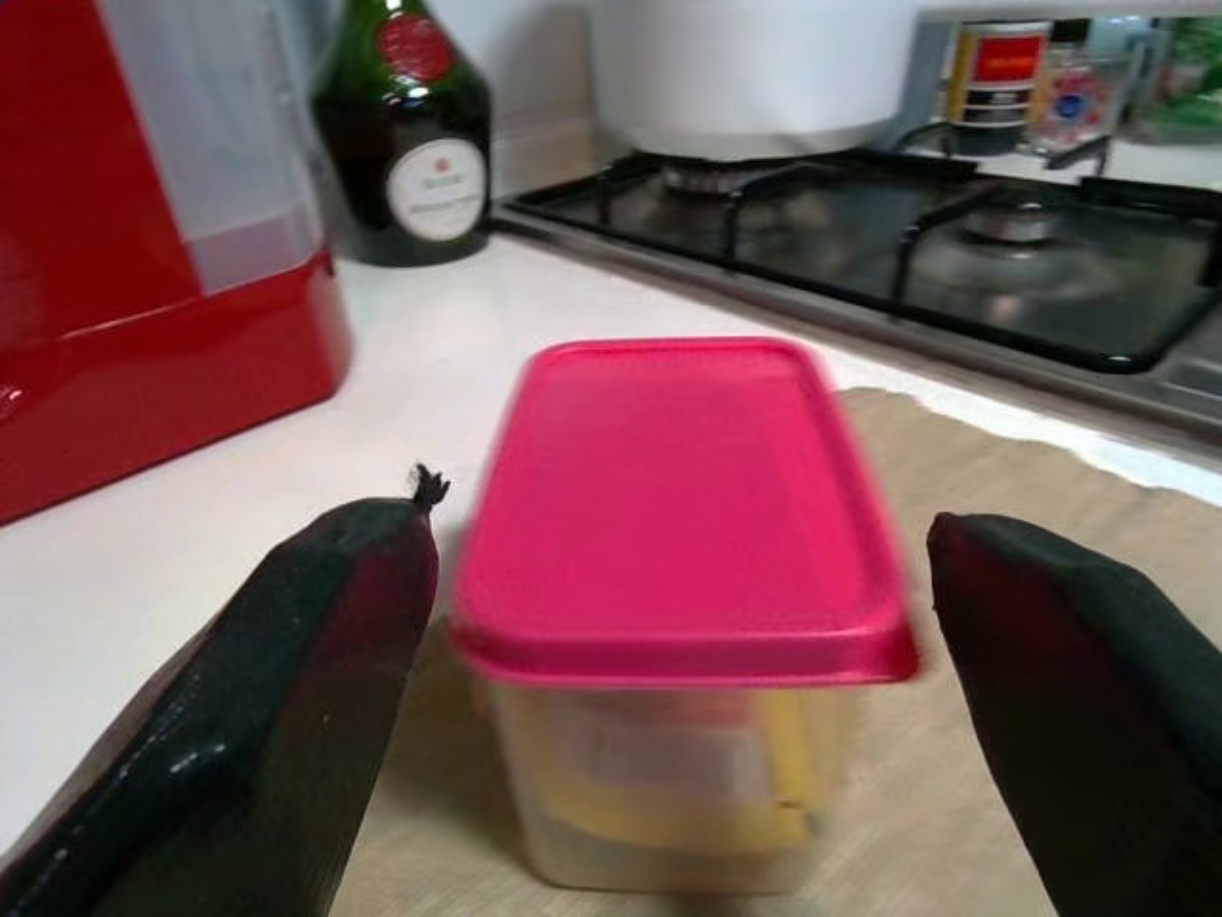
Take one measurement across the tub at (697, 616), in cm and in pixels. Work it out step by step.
Actual size ≈ 6.3 cm
Edges: (449, 616), (909, 616)
Size in the image = 909 - 449 = 460 px
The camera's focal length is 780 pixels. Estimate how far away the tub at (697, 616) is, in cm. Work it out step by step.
Depth = focal length × actual size / size in the image = 780 × 6.3 / 460 = 10.7 cm
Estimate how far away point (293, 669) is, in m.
0.06
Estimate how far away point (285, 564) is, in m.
0.07
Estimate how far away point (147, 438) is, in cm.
26.6
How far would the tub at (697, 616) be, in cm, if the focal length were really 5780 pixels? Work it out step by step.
Depth = focal length × actual size / size in the image = 5780 × 6.3 / 460 = 79.2 cm
